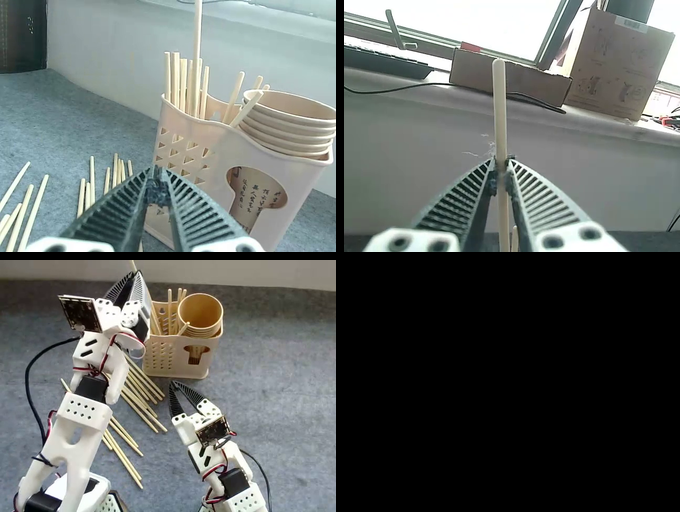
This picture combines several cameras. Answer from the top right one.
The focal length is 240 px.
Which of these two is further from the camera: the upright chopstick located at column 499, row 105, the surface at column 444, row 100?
surface at column 444, row 100
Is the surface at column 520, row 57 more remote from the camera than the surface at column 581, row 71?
Yes
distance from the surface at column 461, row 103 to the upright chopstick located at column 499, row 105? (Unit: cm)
24.4
